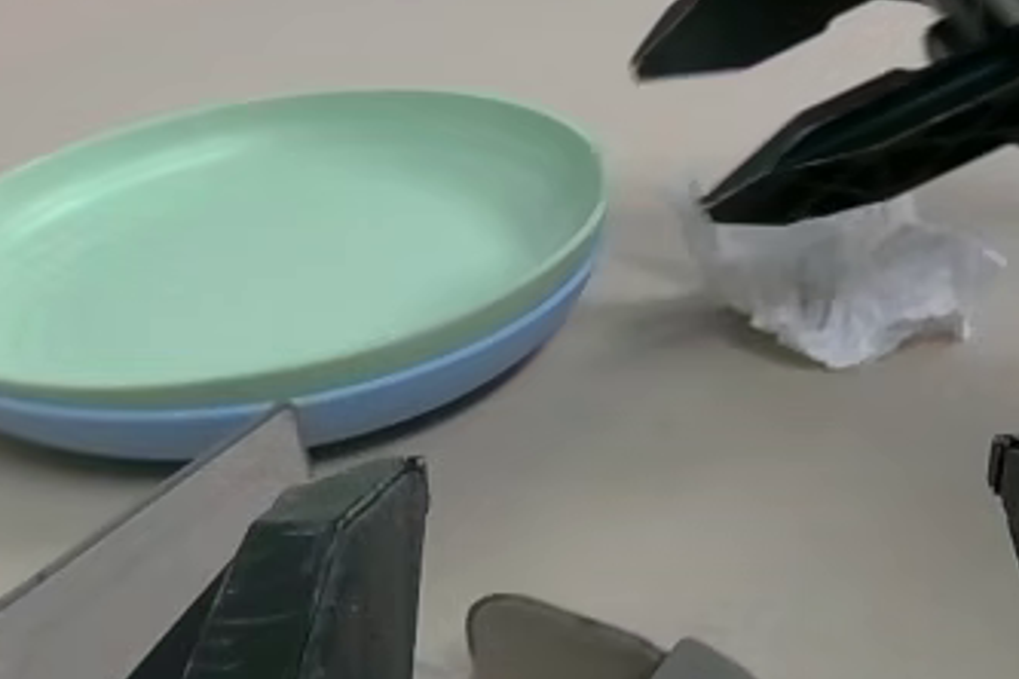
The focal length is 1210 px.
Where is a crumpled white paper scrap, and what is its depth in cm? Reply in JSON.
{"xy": [852, 276], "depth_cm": 32.4}
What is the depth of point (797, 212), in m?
0.268
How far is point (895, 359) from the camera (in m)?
0.311
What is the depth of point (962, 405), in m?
0.295
